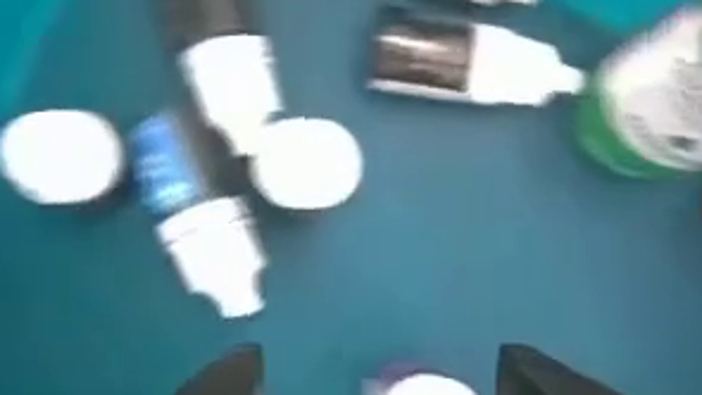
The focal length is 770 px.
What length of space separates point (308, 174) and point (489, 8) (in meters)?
0.077

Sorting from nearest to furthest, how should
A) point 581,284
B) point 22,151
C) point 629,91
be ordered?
1. point 22,151
2. point 629,91
3. point 581,284

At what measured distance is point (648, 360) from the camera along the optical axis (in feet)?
0.631

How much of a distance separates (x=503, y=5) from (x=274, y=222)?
0.077 metres

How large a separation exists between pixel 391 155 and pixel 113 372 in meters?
0.084

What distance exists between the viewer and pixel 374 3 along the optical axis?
19.1 cm

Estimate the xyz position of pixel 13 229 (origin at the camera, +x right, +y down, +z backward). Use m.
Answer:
(-0.079, 0.008, -0.176)

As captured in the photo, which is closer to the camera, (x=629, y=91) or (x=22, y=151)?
(x=22, y=151)

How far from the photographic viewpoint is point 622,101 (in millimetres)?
165

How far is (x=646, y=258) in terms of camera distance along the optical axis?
0.637ft

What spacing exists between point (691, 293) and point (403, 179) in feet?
0.253

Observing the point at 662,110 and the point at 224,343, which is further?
the point at 224,343

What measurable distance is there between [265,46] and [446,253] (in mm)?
66

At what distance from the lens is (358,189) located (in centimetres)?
18.7

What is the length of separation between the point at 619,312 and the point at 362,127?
78 millimetres

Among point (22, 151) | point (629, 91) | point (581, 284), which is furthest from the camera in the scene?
point (581, 284)

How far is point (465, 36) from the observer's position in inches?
6.83

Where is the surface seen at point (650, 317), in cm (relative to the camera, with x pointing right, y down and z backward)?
(7.4, 3.0, -19.3)

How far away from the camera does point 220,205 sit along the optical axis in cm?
16.4

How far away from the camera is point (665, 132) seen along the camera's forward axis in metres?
0.157

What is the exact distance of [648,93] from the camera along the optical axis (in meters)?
0.156

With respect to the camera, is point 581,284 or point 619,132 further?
point 581,284

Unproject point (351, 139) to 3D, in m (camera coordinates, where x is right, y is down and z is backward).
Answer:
(0.000, -0.014, -0.188)
